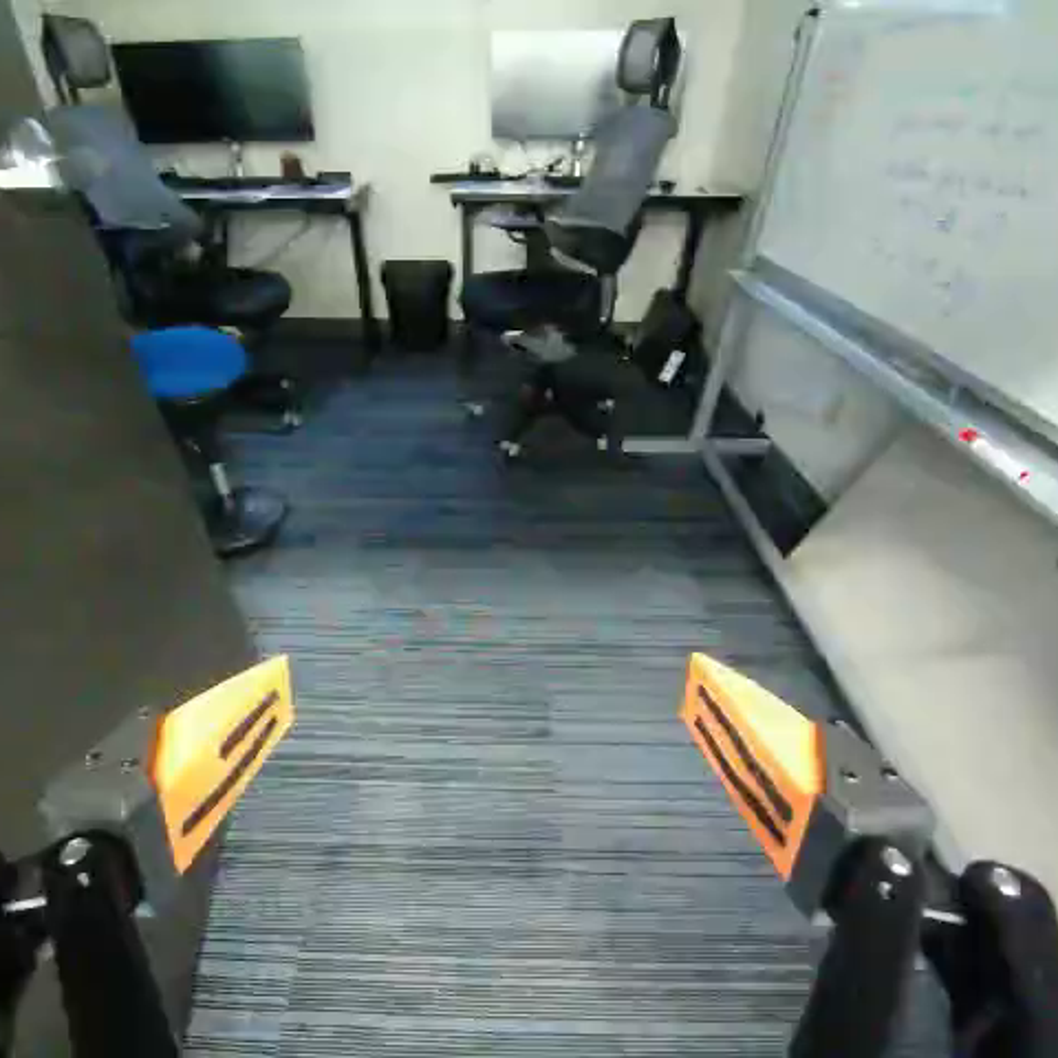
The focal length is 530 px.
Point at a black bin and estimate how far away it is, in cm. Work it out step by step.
Pixel: (419, 285)
Endpoints: (389, 305), (446, 305)
Size in pixels = 446 - 389 = 57 px
Real size ~ 30.1 cm
Depth = focal length * real size / size in pixels = 530 * 30.1 / 57 = 279.9 cm
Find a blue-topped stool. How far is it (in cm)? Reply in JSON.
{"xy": [188, 364], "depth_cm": 126.9}
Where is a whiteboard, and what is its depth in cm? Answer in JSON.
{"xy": [968, 186], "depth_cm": 83.0}
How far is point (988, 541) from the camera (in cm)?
95.2
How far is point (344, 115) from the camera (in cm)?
243.4
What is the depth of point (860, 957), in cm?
8.7
